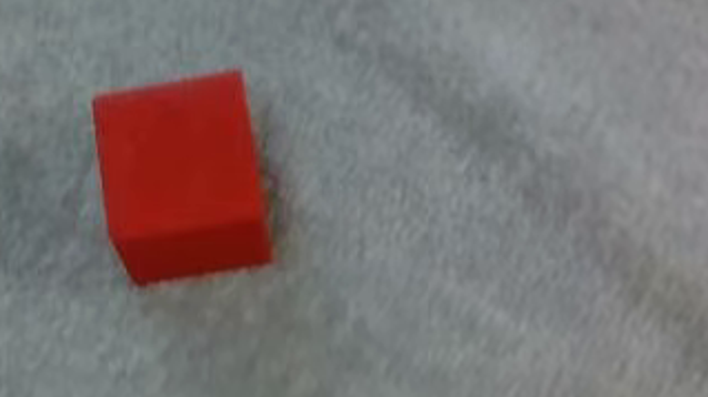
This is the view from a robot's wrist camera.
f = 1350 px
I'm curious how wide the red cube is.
Around 39 mm.
